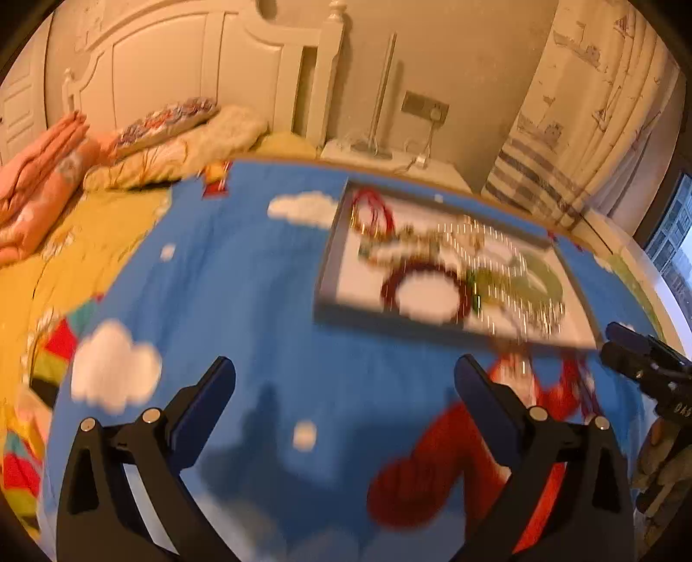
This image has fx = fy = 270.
Query: please estimate depth for the spot at pixel <180, 155>
Answer in a sentence.
Result: Looking through the camera, the spot at pixel <180, 155> is about 21.2 inches away.
Query: The spot at pixel <137, 426> is how far from the camera? Answer in a sentence.
Result: From where the picture was taken, the spot at pixel <137, 426> is about 2.2 inches away.
Query: Length of the straight line joining the spot at pixel <137, 426> and the spot at pixel <180, 155>? Answer in a sentence.
Result: The distance from the spot at pixel <137, 426> to the spot at pixel <180, 155> is 28.2 inches.
Query: In three-dimensional space, how far apart are the spot at pixel <411, 130> and the spot at pixel <508, 285>? Answer in a sentence.
Result: The Euclidean distance from the spot at pixel <411, 130> to the spot at pixel <508, 285> measures 35.1 inches.
Query: For this image, determine the depth of the spot at pixel <436, 256>. Answer in a sentence.
Result: The camera sees the spot at pixel <436, 256> at a depth of 9.7 inches.
Query: Which one is more distant from the lens: the spot at pixel <278, 465> or the spot at pixel <411, 130>? Answer in a sentence.
Result: In terms of distance to the camera, between the spot at pixel <278, 465> and the spot at pixel <411, 130> the larger belongs to the spot at pixel <411, 130>.
Query: What margin of depth does the spot at pixel <390, 124> have over the spot at pixel <508, 285>? Answer in a sentence.
Result: Relative to the camera, the spot at pixel <390, 124> is deeper than the spot at pixel <508, 285> by 25.5 inches.
